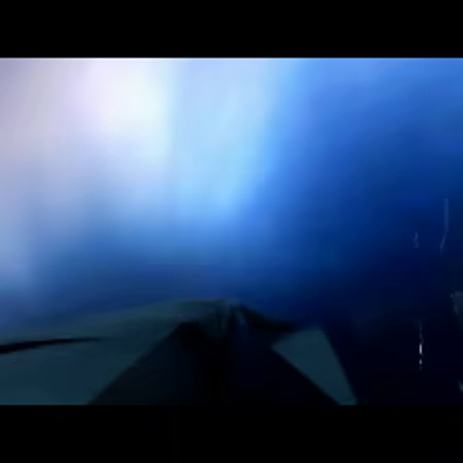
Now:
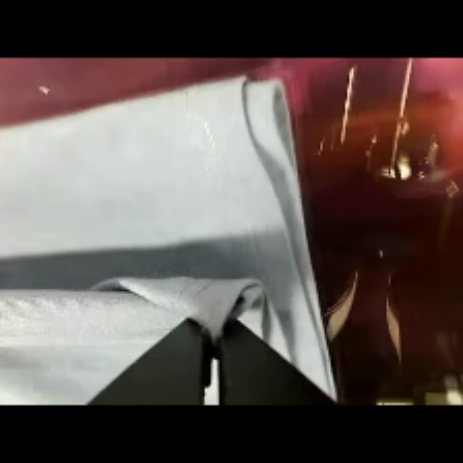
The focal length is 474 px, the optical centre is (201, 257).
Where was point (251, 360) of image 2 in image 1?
on the gripper
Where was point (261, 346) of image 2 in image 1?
on the gripper
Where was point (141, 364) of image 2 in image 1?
on the gripper
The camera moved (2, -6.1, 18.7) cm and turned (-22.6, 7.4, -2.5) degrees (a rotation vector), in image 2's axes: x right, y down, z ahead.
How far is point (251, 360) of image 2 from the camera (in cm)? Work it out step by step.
Match in image 1: it moves with the camera, so can't triangulate
Estimated depth ≈ 12.1 cm
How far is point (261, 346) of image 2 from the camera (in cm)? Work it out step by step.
Match in image 1: it moves with the camera, so can't triangulate
Estimated depth ≈ 13.0 cm
